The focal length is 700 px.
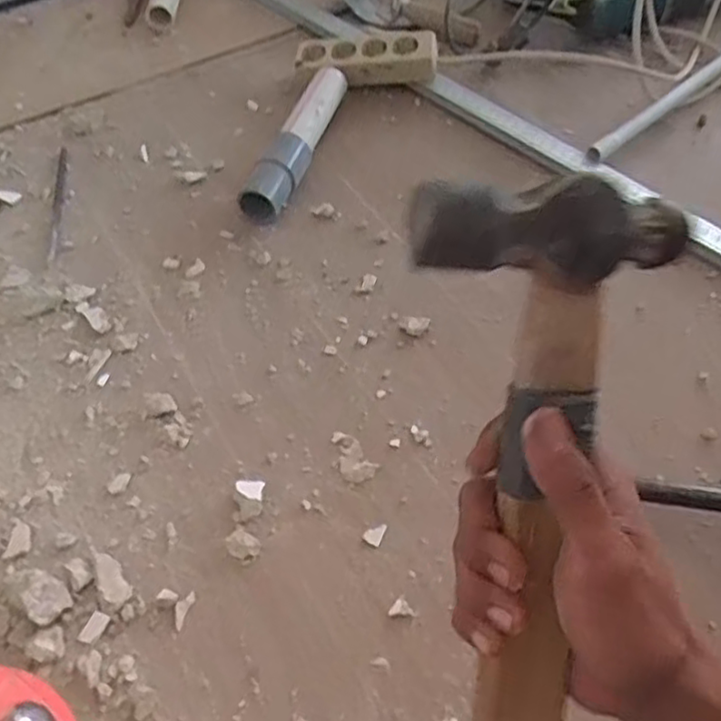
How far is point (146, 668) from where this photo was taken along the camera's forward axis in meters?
0.555

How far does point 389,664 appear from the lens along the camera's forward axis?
558 mm

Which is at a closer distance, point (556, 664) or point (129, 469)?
point (556, 664)

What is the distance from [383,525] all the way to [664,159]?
0.689m

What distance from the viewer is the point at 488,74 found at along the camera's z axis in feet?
3.406

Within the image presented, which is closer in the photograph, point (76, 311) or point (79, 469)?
point (79, 469)

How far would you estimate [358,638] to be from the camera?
0.571 metres

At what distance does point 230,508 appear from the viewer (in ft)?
2.085

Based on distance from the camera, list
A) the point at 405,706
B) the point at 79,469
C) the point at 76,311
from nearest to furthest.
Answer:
the point at 405,706, the point at 79,469, the point at 76,311

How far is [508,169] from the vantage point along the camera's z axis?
953 mm

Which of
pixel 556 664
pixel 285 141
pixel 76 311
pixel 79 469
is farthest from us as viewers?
pixel 285 141

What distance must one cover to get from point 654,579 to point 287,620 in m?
0.389

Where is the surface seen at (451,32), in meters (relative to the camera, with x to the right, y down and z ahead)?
(0.136, -0.490, 1.038)

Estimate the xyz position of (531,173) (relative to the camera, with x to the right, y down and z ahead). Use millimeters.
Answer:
(231, -252, 939)

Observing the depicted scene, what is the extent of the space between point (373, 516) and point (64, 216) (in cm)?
55.1

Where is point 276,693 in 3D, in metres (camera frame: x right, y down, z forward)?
(-0.066, 0.261, 0.545)

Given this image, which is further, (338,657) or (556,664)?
(338,657)

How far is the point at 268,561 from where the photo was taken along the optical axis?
60.6 centimetres

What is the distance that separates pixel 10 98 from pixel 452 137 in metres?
0.642

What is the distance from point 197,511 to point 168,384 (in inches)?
5.92

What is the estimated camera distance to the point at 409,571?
601mm

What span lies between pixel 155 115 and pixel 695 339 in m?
0.758

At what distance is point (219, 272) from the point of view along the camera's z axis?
80.8cm
